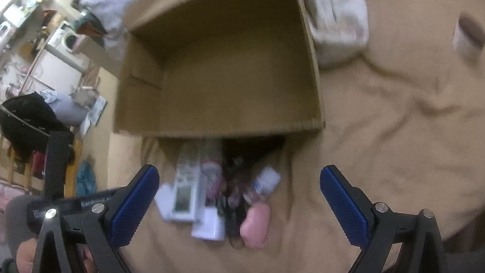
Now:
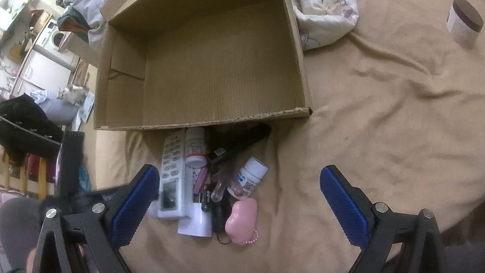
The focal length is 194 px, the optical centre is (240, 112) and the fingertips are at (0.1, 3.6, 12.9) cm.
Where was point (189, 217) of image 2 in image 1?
[200, 221]
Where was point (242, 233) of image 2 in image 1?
[255, 237]
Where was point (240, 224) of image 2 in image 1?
[253, 228]
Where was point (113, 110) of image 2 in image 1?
[131, 116]
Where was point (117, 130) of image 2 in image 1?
[133, 135]
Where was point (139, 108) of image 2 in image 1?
[156, 115]
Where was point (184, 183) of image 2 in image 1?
[198, 188]
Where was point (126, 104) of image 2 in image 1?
[144, 111]
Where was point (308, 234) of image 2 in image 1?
[317, 240]
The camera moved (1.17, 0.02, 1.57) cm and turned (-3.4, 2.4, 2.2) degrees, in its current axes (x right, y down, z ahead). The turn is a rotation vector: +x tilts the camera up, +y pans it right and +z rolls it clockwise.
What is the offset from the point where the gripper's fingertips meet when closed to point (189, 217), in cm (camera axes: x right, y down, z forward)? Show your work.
Match in image 1: (200, 221)
Lens distortion: too large to triangulate
Depth ≈ 20.1 cm
Right of the camera ≈ -6.2 cm
Down from the camera ≈ 12.5 cm
Offset = (right, down, depth) - fingertips = (-6.2, 12.5, 20.1) - (0.1, 3.6, 12.9) = (-6.3, 8.9, 7.2) cm
Would closing now pinch that exact spot? no
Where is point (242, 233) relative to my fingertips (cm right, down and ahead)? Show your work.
Match in image 1: (255, 237)
Lens distortion: too large to triangulate
Depth ≈ 17.9 cm
Right of the camera ≈ 0.2 cm
Down from the camera ≈ 13.0 cm
Offset = (right, down, depth) - fingertips = (0.2, 13.0, 17.9) - (0.1, 3.6, 12.9) = (0.1, 9.4, 5.0) cm
Would closing now pinch that exact spot? no
